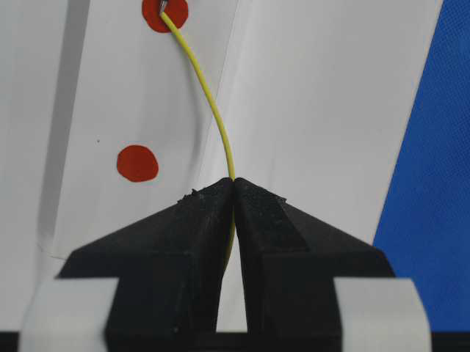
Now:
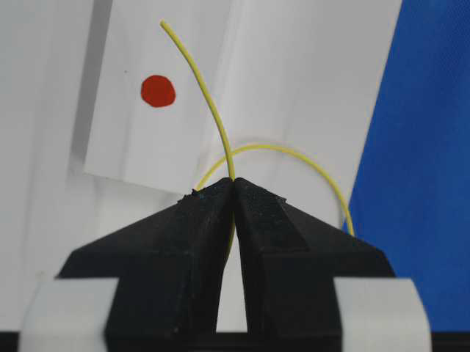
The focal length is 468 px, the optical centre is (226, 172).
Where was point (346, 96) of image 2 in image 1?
[359, 159]
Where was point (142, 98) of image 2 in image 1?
[119, 171]
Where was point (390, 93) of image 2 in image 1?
[410, 154]
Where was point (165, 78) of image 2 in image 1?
[146, 148]
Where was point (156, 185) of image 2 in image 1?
hidden
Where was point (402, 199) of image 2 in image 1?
[422, 271]
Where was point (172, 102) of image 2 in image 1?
[154, 176]
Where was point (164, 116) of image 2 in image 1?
[144, 192]
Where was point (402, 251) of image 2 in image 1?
hidden
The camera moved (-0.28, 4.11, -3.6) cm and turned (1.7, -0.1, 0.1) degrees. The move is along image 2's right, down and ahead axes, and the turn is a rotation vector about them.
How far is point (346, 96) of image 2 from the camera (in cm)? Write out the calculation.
Match in image 1: (359, 159)
Lens distortion: small
With the camera's turn undone = (359, 159) rotated by (-1.7, 0.1, -0.1) degrees = (360, 173)
Parallax in y = 173 − 96 = 77 px
Pixels from centre = 173 − 172 = 1 px
Depth = (focal length × move down − pixels from centre × move ahead) / parallax = (468 × 4.11 − 1 × (-3.6)) / 77 = (1923.48 − (-3.6)) / 77 = 1927.08 / 77 = 25.0 cm
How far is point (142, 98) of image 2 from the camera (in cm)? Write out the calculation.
Match in image 1: (119, 171)
Lens distortion: small
With the camera's turn undone = (119, 171) rotated by (-1.7, 0.1, -0.1) degrees = (120, 185)
Parallax in y = 185 − 98 = 87 px
Pixels from centre = 185 − 172 = 13 px
Depth = (focal length × move down − pixels from centre × move ahead) / parallax = (468 × 4.11 − 13 × (-3.6)) / 87 = (1923.48 − (-46.8)) / 87 = 1970.28 / 87 = 22.6 cm
